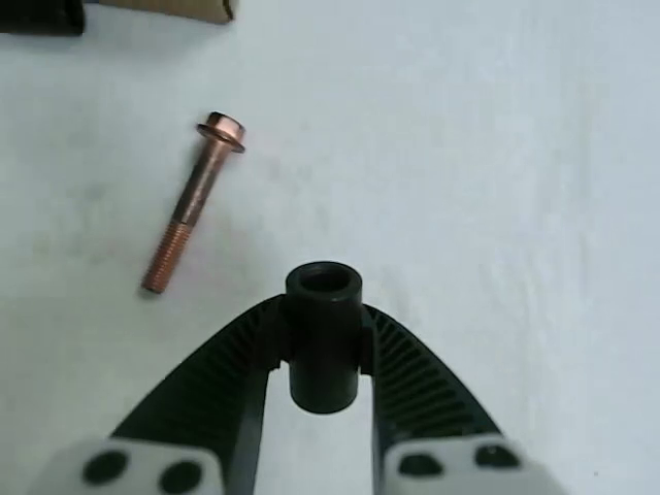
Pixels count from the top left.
- Quick question, how long is the black sleeve? In inches, please.
- around 1.7 inches
- How far back from the lens is the loose bolt? In inches, please.
- around 7.2 inches
- How much is the width of the black sleeve? In inches, please.
- around 0.9 inches
- In this picture, how far from the camera is the black sleeve? In inches, please.
- around 5.1 inches
